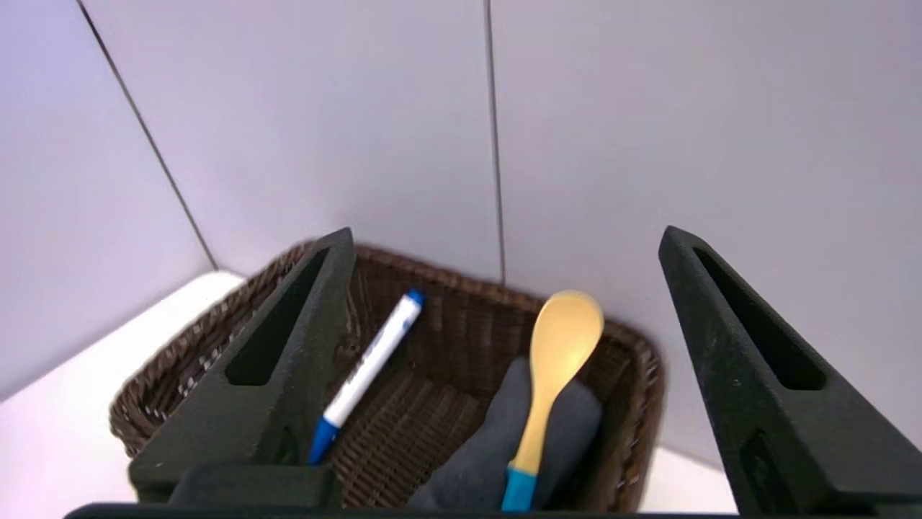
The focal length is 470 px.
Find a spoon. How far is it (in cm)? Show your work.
Position in the image: (567, 325)
Endpoints: (507, 476), (583, 292)
Size in pixels = sqrt((583 - 507)**2 + (476 - 292)**2) = 199 px
Actual size ~ 11.7 cm
Distance from the camera = focal length * actual size / size in pixels = 470 * 11.7 / 199 = 27.6 cm
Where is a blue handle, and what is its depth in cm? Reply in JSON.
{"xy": [520, 485], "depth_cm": 25.1}
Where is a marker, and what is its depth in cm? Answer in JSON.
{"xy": [392, 332], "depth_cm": 33.8}
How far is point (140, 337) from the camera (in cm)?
47.0
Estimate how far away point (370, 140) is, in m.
0.31
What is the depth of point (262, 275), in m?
0.36
